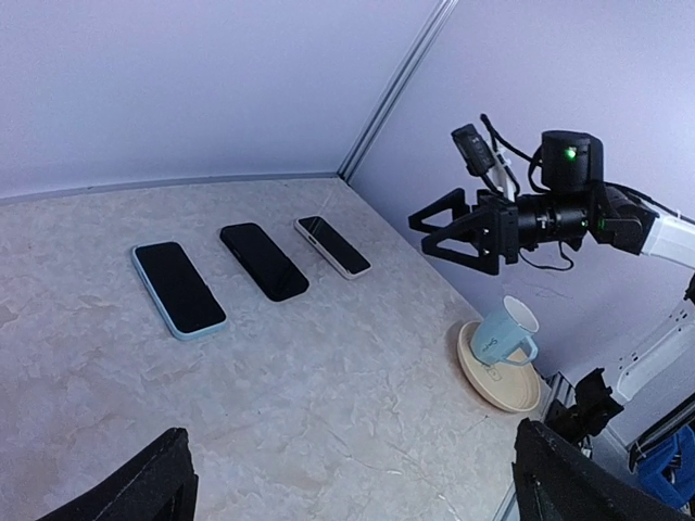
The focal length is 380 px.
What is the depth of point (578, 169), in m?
0.343
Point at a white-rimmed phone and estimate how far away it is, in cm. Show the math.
Position in the image: (339, 252)
Opposite edges: (305, 218), (361, 274)
Size in pixels = sqrt((361 - 305)^2 + (274 - 218)^2) = 79 px
True size: about 14.8 cm
Distance = focal length * true size / size in pixels = 380 * 14.8 / 79 = 71.2 cm
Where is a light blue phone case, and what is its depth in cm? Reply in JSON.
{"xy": [213, 328], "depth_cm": 43.0}
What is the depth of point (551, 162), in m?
0.342
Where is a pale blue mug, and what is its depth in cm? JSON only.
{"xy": [510, 326], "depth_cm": 58.2}
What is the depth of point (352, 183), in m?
1.031
